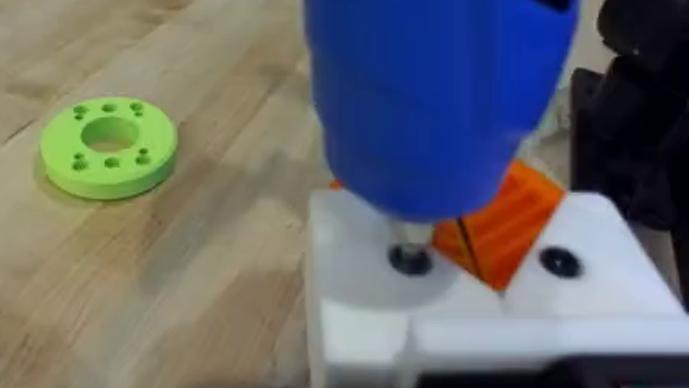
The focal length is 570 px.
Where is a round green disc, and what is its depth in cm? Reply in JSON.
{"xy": [110, 136], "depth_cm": 39.9}
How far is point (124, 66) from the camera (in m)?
0.478
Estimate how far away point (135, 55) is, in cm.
49.3
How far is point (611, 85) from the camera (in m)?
0.442
